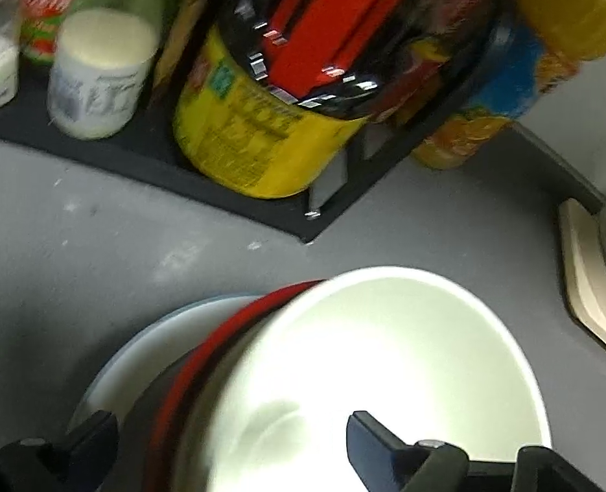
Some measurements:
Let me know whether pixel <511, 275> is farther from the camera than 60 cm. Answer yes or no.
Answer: no
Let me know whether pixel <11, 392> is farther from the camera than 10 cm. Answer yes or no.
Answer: yes
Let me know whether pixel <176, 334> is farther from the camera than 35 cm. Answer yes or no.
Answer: no
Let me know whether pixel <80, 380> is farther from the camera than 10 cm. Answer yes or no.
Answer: yes
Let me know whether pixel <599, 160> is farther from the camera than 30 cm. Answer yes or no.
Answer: yes
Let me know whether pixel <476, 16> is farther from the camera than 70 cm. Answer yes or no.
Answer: no
